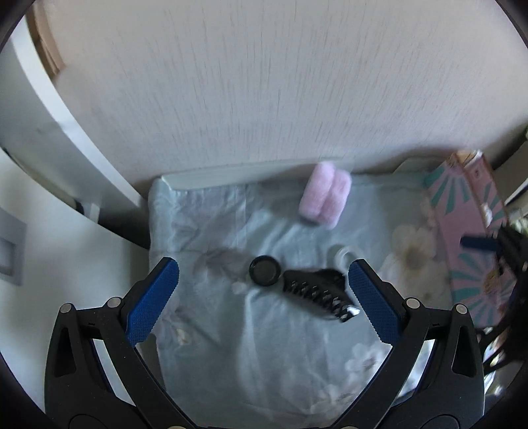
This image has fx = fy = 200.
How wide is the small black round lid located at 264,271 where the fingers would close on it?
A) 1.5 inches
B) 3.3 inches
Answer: A
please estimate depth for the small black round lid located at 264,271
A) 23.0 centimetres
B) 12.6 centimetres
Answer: A
